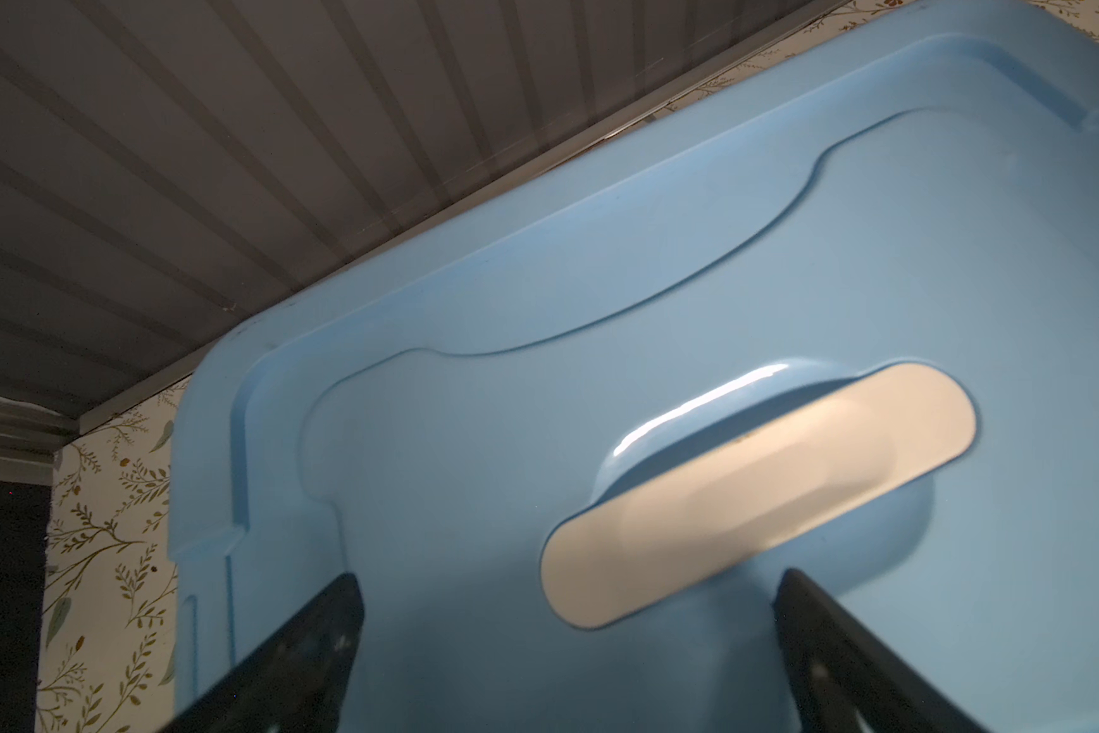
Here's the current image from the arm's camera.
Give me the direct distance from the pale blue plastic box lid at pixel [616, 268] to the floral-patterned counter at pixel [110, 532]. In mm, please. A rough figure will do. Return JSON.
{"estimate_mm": 462}
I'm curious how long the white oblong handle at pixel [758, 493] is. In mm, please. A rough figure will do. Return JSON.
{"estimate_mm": 117}
